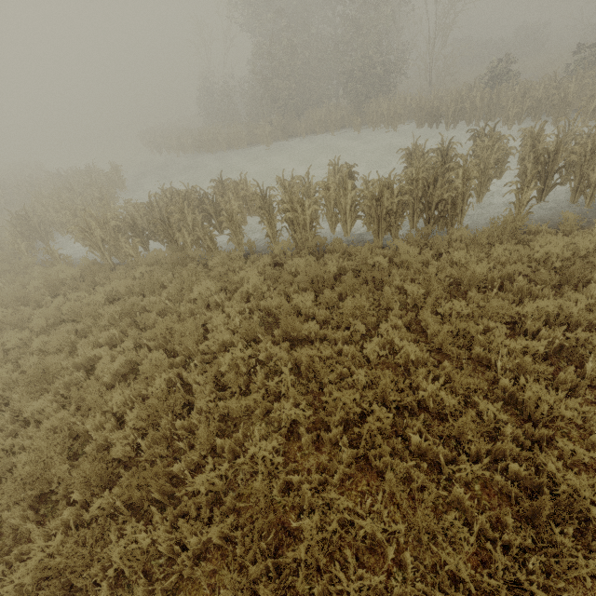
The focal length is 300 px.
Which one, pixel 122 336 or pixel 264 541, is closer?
pixel 264 541

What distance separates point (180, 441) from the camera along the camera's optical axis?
4.58 metres

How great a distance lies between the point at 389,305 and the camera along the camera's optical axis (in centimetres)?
645

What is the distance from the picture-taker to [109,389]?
5.83 meters

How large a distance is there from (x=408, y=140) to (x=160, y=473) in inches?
786

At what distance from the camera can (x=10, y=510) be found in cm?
460

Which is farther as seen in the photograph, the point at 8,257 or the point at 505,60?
the point at 505,60

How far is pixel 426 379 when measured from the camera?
4.82 m

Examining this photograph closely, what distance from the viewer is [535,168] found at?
8453 millimetres

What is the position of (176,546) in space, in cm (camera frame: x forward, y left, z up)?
(354, 144, -295)

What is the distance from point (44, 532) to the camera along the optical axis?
4.26 metres

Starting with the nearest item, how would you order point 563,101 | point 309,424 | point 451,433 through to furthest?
point 451,433, point 309,424, point 563,101

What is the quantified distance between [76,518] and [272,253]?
6.89m

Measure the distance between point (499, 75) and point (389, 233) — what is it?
18.4 m

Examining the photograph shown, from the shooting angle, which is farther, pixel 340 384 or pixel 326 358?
pixel 326 358

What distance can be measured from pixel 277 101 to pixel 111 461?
88.2 feet

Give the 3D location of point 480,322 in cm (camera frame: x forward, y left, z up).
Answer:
(539, -331, -45)

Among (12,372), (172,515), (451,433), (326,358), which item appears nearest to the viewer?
(172,515)

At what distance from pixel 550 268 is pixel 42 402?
10.6m

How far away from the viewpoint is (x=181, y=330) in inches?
262

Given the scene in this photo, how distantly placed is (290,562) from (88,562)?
96.1 inches
